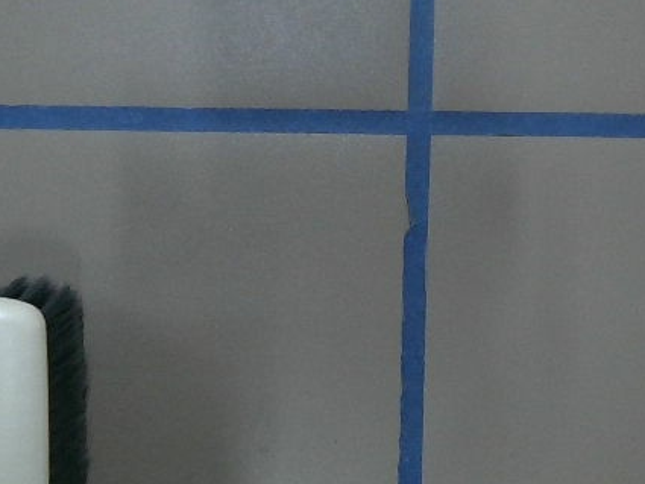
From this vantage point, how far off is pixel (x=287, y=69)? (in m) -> 0.298
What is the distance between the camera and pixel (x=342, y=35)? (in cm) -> 30.0
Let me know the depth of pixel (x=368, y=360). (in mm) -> 295
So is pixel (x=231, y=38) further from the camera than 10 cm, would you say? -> Yes.
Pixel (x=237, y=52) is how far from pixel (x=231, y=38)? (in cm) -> 0.6
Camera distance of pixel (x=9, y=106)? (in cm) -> 29.4
